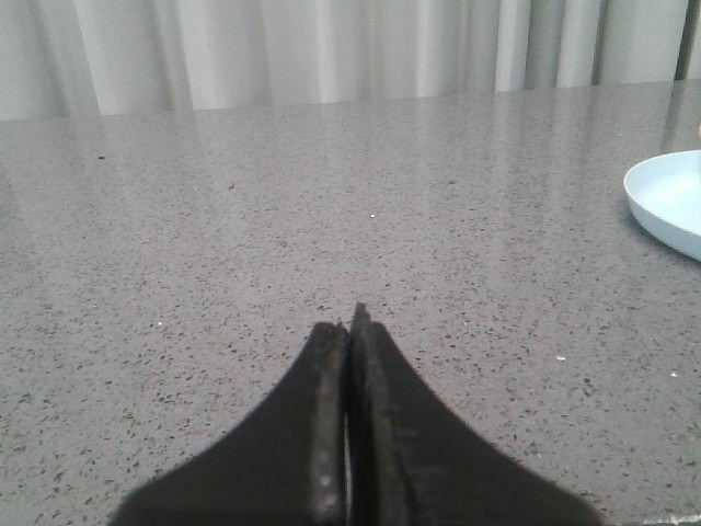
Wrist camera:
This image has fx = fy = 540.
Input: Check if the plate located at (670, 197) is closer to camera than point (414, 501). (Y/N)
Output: N
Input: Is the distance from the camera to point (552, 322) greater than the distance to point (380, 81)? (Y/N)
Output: N
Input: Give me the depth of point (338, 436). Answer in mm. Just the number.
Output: 77
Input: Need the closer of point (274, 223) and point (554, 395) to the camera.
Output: point (554, 395)
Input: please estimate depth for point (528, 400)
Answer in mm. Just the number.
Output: 211
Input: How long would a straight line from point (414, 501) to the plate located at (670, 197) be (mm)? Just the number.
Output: 378
